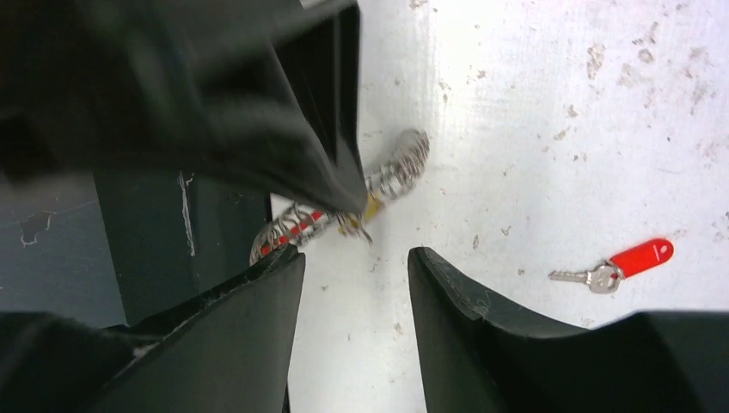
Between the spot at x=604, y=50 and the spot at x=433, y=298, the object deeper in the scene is the spot at x=604, y=50.
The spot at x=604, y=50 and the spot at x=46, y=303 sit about 0.48 m from each other.
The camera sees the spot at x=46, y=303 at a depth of 0.32 m.
